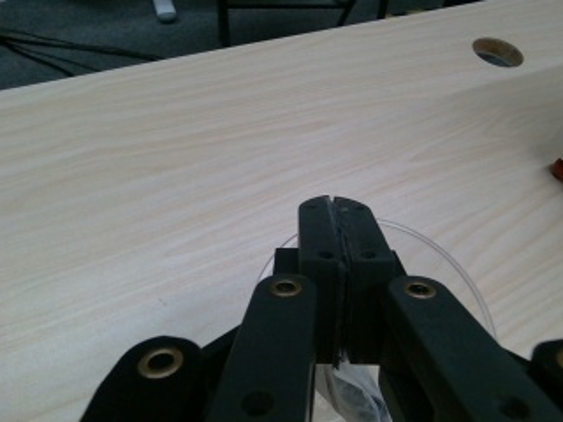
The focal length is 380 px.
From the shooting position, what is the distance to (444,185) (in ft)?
0.85

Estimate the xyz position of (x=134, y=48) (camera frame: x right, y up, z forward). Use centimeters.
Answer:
(-51.7, 57.5, 136.7)

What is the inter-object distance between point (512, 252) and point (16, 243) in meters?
0.29

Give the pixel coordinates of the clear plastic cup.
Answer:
(444,264)

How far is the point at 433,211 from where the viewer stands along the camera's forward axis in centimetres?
24.5

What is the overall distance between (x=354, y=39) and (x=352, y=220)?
306mm

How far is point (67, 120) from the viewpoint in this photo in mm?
273

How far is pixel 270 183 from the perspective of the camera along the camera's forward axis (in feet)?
0.82

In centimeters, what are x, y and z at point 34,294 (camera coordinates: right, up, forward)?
(-12.7, -4.3, 20.1)

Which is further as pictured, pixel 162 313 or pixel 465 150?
pixel 465 150

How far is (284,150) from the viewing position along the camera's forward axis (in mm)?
268

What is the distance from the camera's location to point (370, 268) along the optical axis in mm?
81

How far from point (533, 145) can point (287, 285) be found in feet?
0.97

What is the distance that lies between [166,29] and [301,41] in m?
1.30

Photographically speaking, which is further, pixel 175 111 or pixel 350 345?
pixel 175 111

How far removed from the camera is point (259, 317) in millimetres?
65

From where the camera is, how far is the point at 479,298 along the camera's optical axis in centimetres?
21.0
